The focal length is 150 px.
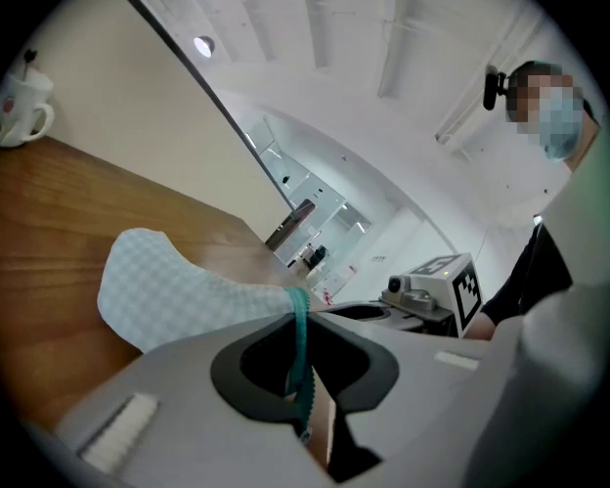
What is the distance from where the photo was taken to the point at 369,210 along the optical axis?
3.45 metres

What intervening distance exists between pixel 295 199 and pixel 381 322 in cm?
392.3

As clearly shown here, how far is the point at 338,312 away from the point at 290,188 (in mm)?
4045

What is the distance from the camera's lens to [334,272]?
273.5 centimetres

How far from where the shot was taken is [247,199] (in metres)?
0.66

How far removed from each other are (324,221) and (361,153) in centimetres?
210.8

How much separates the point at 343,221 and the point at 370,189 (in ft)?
3.80

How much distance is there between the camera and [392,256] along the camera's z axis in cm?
180.6

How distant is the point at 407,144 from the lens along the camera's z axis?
159.4 centimetres

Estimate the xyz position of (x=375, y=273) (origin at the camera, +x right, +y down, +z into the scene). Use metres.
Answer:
(0.965, 0.402, 1.884)

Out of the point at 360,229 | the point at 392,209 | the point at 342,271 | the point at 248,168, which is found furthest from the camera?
the point at 360,229

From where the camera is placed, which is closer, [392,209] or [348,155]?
[348,155]

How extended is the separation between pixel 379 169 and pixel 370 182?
2001 millimetres

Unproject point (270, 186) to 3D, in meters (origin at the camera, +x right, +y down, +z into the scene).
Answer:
(-0.181, -0.303, 0.728)

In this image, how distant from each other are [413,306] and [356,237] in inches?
155.11

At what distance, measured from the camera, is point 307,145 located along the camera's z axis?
144.67 inches

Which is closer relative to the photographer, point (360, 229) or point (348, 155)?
point (348, 155)

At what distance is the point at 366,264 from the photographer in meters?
2.53

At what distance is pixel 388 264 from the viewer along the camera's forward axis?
1.75m

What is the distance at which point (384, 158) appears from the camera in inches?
65.04

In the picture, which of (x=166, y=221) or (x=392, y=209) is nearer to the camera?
(x=166, y=221)

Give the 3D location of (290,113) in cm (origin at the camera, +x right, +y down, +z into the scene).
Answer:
(-21.9, -211.6, 191.3)

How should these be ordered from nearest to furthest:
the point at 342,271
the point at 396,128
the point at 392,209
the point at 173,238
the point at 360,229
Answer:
1. the point at 173,238
2. the point at 396,128
3. the point at 342,271
4. the point at 392,209
5. the point at 360,229
